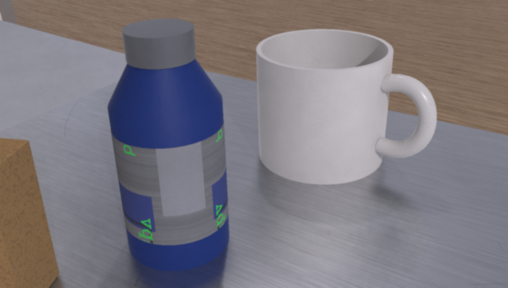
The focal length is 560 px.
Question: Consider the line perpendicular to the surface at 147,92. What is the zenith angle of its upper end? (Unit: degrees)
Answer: Approx. 60 deg

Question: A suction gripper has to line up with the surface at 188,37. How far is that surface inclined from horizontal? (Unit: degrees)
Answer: Approx. 90 deg

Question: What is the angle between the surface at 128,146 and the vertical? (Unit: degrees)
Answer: Approx. 2 deg

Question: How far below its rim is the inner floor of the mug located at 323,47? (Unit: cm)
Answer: Approx. 6.8 cm

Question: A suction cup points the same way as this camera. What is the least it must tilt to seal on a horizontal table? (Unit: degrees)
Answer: Approx. 63 deg

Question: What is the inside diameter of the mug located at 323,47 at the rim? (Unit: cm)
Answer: Approx. 7.4 cm

